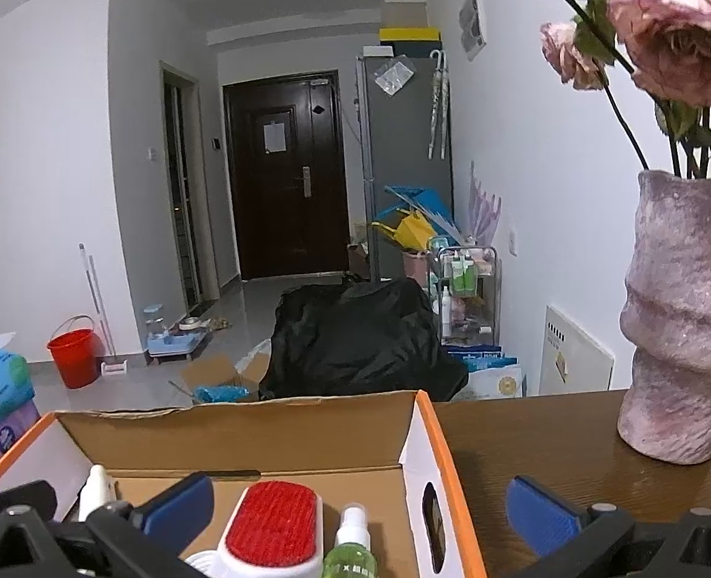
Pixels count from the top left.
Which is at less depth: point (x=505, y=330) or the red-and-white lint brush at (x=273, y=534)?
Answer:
red-and-white lint brush at (x=273, y=534)
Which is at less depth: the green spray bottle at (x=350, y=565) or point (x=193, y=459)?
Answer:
green spray bottle at (x=350, y=565)
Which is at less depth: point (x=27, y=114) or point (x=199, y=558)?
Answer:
point (x=199, y=558)
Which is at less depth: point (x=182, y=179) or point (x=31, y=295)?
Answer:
point (x=31, y=295)
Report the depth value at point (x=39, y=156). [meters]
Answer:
2.24
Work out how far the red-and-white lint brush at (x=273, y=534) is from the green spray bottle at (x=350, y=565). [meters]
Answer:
0.05
